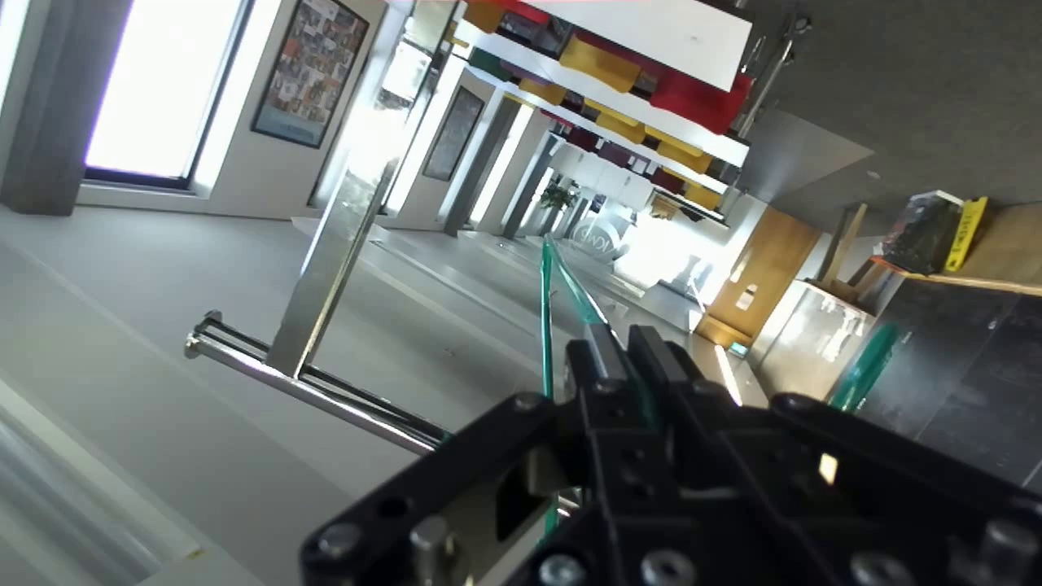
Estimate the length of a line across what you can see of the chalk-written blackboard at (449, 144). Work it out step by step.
Physical size ≈ 114.7 cm
Edge pixels: (434, 179), (472, 93)
Apparent size = √((472 − 434)² + (179 − 93)²) = 94 px
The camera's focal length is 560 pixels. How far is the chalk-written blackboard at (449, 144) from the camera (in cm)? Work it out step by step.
Depth = focal length × physical size ÷ apparent size = 560 × 114.7 ÷ 94 = 683.3 cm
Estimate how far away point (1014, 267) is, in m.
3.716
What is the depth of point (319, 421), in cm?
258.9
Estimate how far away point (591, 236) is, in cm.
821.8
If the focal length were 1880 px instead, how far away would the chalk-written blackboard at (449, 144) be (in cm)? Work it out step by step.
Depth = focal length × physical size ÷ apparent size = 1880 × 114.7 ÷ 94 = 2294.0 cm
